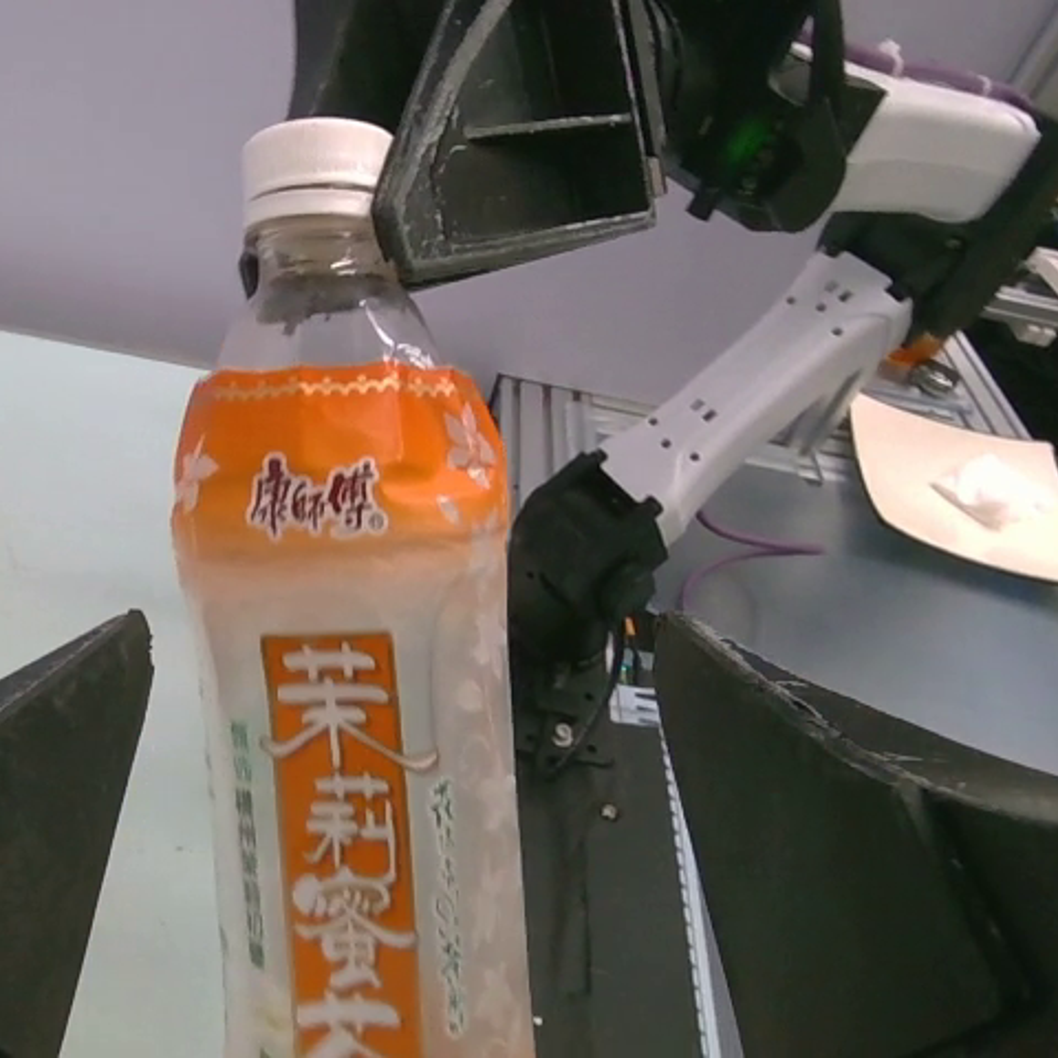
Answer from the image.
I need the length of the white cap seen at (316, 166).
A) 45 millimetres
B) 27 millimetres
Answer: B
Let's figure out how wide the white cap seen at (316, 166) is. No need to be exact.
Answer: 17 millimetres.
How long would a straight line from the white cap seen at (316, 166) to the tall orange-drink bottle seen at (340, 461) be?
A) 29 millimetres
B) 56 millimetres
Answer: B
